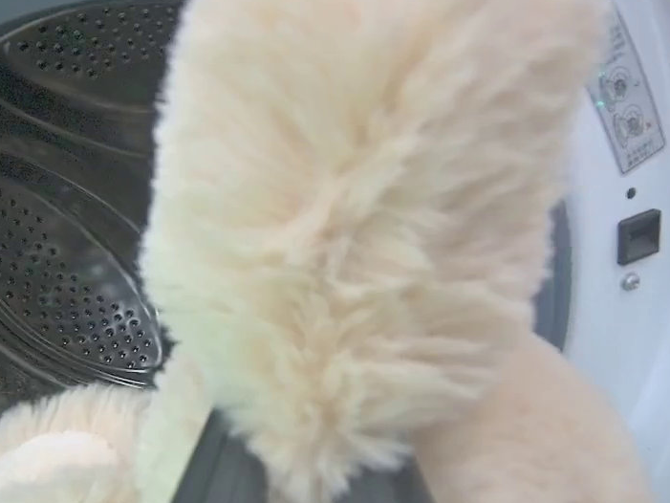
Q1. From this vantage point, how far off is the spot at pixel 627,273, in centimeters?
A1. 22.7 cm.

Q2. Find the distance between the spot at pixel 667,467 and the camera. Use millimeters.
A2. 253 mm.

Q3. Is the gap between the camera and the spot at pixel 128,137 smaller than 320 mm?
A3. No.

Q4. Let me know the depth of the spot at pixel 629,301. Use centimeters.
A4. 23.3 cm.

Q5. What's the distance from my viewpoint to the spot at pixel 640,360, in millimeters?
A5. 248 mm.

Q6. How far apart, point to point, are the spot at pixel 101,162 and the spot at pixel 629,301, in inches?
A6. 19.2 in.

